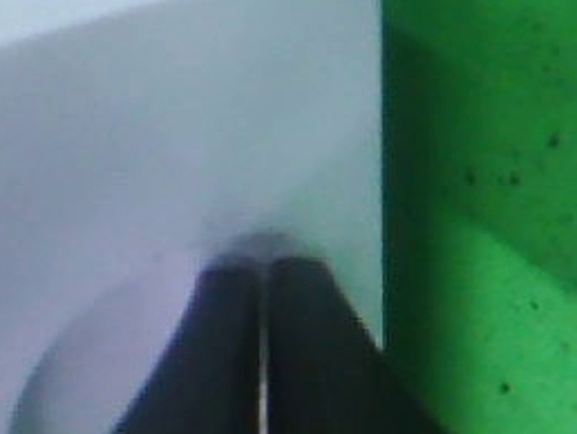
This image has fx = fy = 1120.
What's the depth of the round button seen at <92, 401> in this frame? Answer: Somewhere near 4.5 inches.
What's the camera's distance to pixel <242, 401>? Answer: Maybe 3.7 inches.
How much distance lies between pixel <502, 14> and the round button seen at <92, 401>, point to point? Answer: My estimate is 2.3 inches.
What's the z-distance of pixel <401, 144> from the camera? Answer: Pixel <401, 144> sits about 5.8 inches away.
Pick the farther one: pixel <502, 14> or pixel <421, 363>. Answer: I'd go with pixel <421, 363>.
how much further is pixel <399, 269> than pixel <379, 157> from the cam Answer: 1.5 inches behind.
